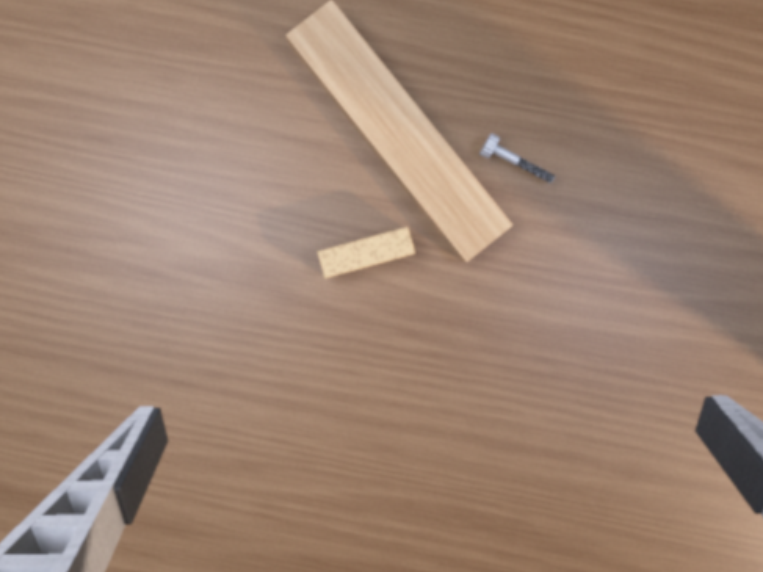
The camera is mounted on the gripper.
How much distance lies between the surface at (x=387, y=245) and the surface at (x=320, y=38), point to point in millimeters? 127 mm
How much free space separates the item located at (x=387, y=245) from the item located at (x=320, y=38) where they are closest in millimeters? 14 mm
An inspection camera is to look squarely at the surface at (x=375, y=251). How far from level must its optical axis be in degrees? 90°
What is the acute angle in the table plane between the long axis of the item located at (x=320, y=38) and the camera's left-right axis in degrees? 52°
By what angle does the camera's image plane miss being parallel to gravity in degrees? 87°
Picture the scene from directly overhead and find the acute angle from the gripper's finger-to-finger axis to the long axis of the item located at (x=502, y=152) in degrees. 29°
